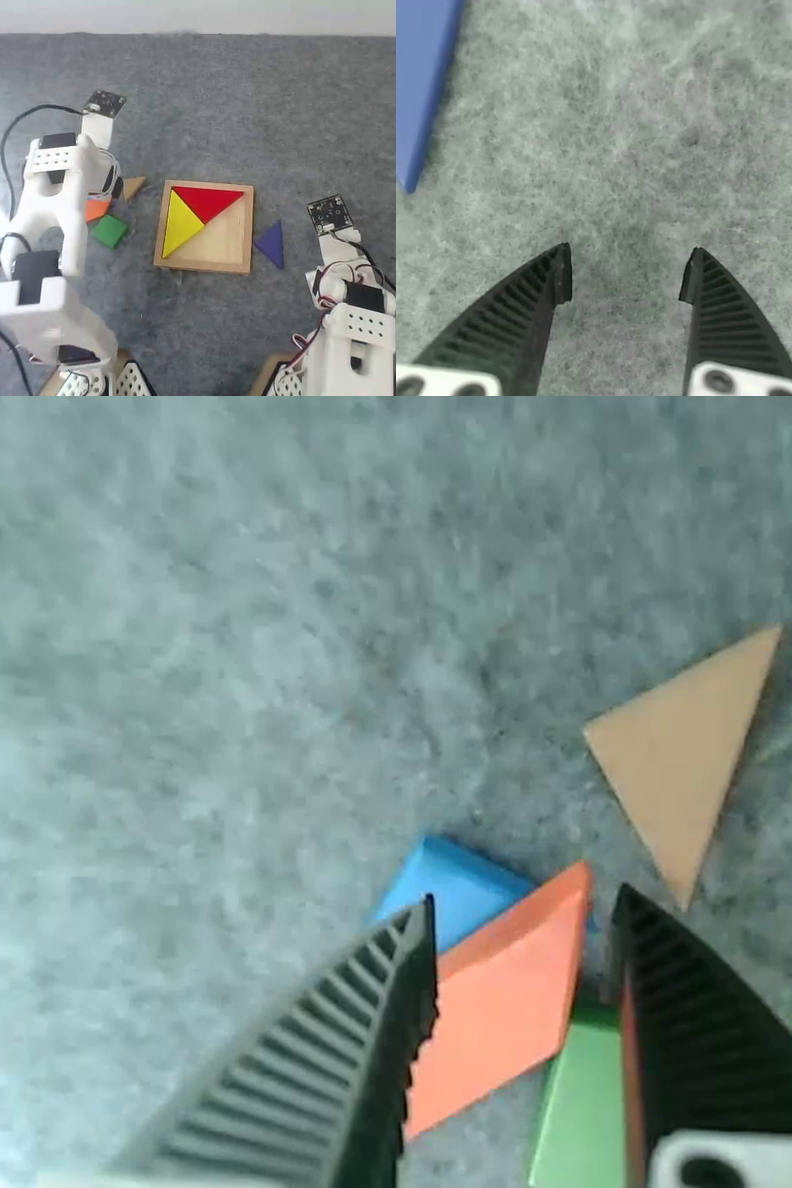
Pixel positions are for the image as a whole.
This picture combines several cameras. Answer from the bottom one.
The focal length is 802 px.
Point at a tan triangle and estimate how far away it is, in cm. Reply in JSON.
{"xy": [687, 750], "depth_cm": 12.5}
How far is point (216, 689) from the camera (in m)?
0.130
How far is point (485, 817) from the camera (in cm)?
13.4
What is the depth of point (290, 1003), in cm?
9.9
